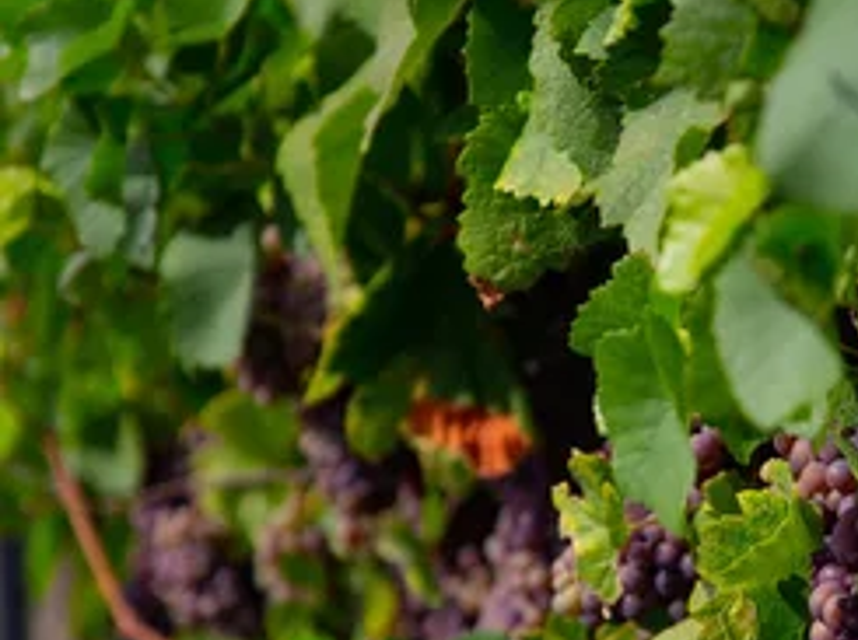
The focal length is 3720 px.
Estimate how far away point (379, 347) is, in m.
1.711
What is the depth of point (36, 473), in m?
2.241
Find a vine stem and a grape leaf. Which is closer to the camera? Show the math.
Vine stem: pixel (117, 592), depth ≈ 212.5 cm
Grape leaf: pixel (649, 417), depth ≈ 135.5 cm
Depths: 135.5 < 212.5
Closer to the camera: grape leaf
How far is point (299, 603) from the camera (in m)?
1.973
